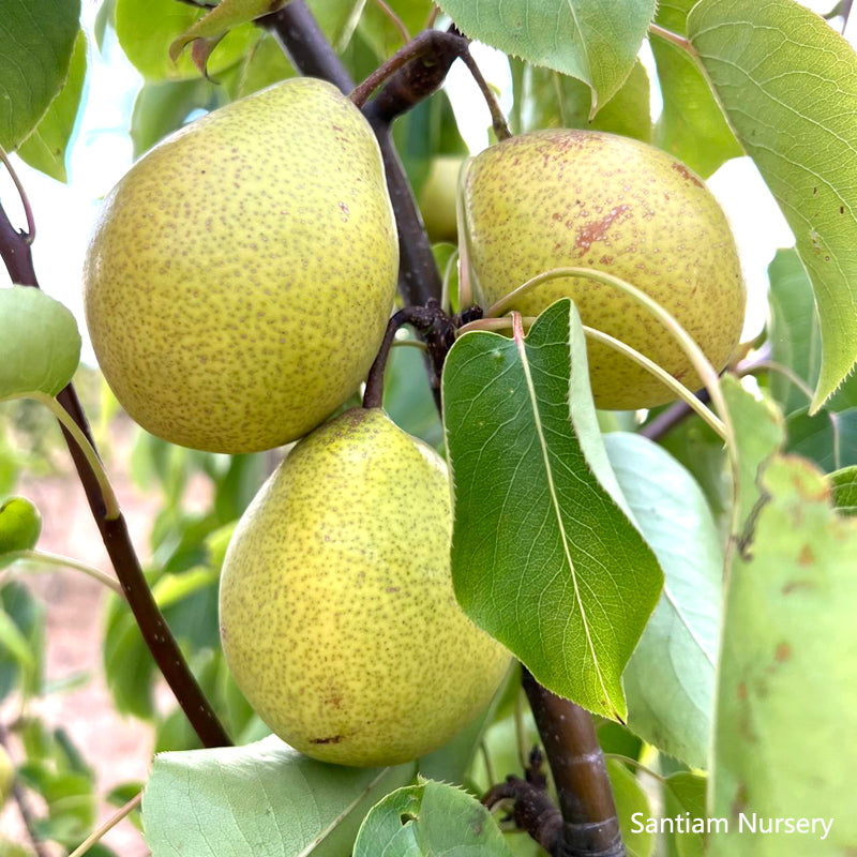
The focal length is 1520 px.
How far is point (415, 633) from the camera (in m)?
0.337
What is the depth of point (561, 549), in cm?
31.2
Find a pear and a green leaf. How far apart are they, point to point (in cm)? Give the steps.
Pear: pixel (244, 271), depth ≈ 32.6 cm
Green leaf: pixel (542, 511), depth ≈ 31.3 cm
Gap across the image ≈ 8.1 cm
Depth gap = 32.6 − 31.3 = 1.3 cm
Distance = √(gap across the image² + depth gap²) = √(8.1² + 1.3²) = 8.2 cm
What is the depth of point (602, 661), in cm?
31.0
